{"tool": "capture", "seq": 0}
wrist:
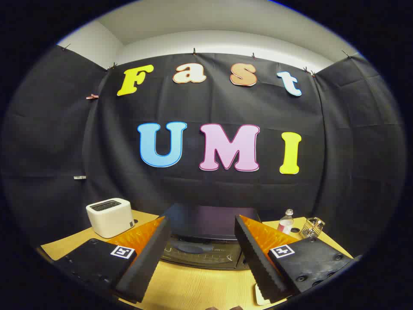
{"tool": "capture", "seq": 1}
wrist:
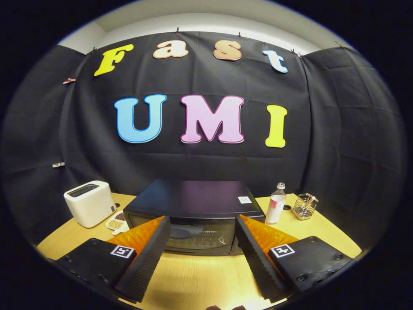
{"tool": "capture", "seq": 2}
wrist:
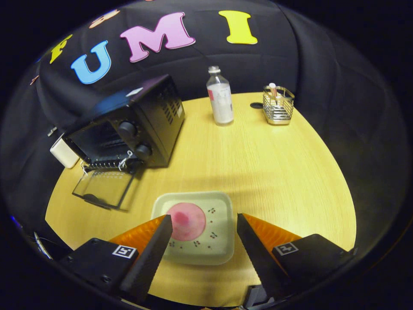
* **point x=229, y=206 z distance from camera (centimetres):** 22.4
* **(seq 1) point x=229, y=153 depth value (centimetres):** 79.5
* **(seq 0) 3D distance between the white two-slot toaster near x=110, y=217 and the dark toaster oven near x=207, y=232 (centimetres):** 40.1
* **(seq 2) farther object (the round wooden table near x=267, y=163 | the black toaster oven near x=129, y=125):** round wooden table
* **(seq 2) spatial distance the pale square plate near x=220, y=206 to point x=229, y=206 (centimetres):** 1.7
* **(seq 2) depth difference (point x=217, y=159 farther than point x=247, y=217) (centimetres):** 19.1
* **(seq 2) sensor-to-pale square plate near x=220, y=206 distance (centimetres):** 23.1
